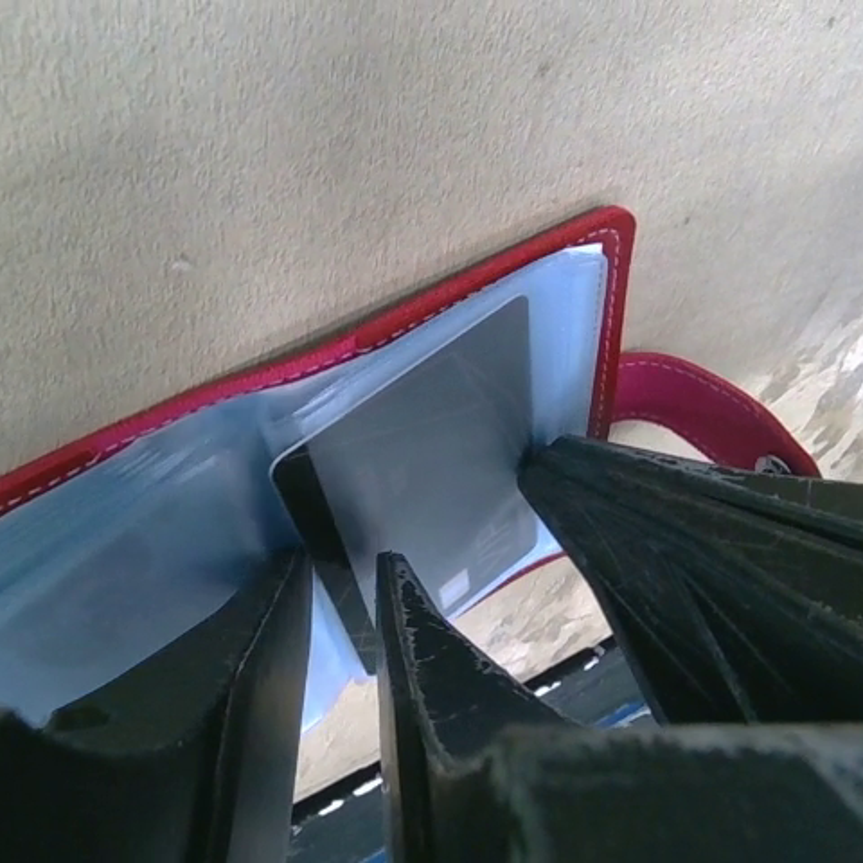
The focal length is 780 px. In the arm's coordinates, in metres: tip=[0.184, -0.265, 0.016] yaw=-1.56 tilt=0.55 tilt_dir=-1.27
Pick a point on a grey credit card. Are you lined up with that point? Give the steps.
Grey credit card: at (400, 484)
Spot straight below the gripper: (331, 552)
Offset right in the picture ≈ 0.016 m
Offset up in the picture ≈ 0.009 m
Picture right, in the arm's axes = (cos(yaw), sin(yaw)) = (cos(-1.56), sin(-1.56)) = (0.011, -1.000)
Picture up, in the arm's axes = (-sin(yaw), cos(yaw)) = (1.000, 0.011)
Move = offset right · picture right + offset up · picture up = 0.016 · (0.011, -1.000) + 0.009 · (1.000, 0.011) = (0.009, -0.016) m
Target = tip + move = (0.184, -0.265) + (0.009, -0.016) = (0.193, -0.281) m
Distance to move = √(0.009² + (-0.016)²) = 0.018 m
Lined up (within 0.02 m)? 0.018 < 0.02, so yes
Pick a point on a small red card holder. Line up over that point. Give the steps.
Small red card holder: at (653, 387)
Spot straight below the gripper: (331, 552)
Offset right in the picture ≈ 0.085 m
Offset up in the picture ≈ 0.008 m
Picture right, in the arm's axes = (cos(yaw), sin(yaw)) = (cos(-1.56), sin(-1.56)) = (0.011, -1.000)
Picture up, in the arm's axes = (-sin(yaw), cos(yaw)) = (1.000, 0.011)
Move = offset right · picture right + offset up · picture up = 0.085 · (0.011, -1.000) + 0.008 · (1.000, 0.011) = (0.009, -0.085) m
Target = tip + move = (0.184, -0.265) + (0.009, -0.085) = (0.193, -0.350) m
Distance to move = √(0.009² + (-0.085)²) = 0.085 m
Lined up before the move (within 0.02 m)? 0.085 ≥ 0.02, so no
